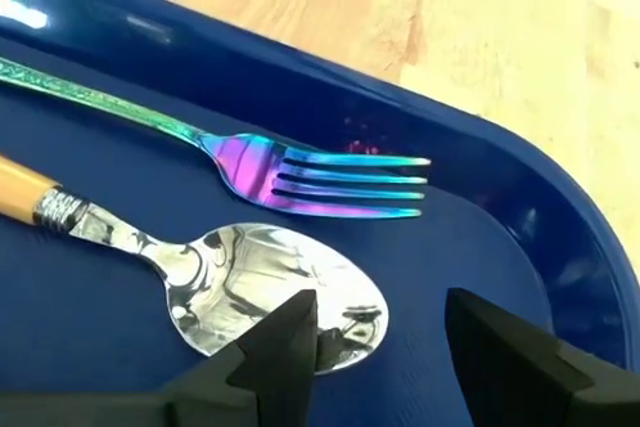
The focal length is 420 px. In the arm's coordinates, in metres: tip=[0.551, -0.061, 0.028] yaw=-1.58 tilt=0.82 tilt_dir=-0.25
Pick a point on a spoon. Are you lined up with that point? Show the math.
Spoon: at (248, 299)
Where the gripper would land, going straight down: (363, 316)
Error right in the image ~ -0.033 m
Error up in the image ~ 0.003 m
Image right, in the arm's axes = (cos(yaw), sin(yaw)) = (cos(-1.58), sin(-1.58)) = (-0.009, -1.000)
Image up, in the arm's axes = (-sin(yaw), cos(yaw)) = (1.000, -0.009)
Move = error right * image right + error up * image up = -0.033 * (-0.009, -1.000) + 0.003 * (1.000, -0.009) = (0.003, 0.033) m
New position = tip + move = (0.551, -0.061) + (0.003, 0.033) = (0.554, -0.028) m
Length of the move = sqrt(0.003**2 + 0.033**2) = 0.033 m
Lined up (within 0.02 m)? 0.033 >= 0.02, so no
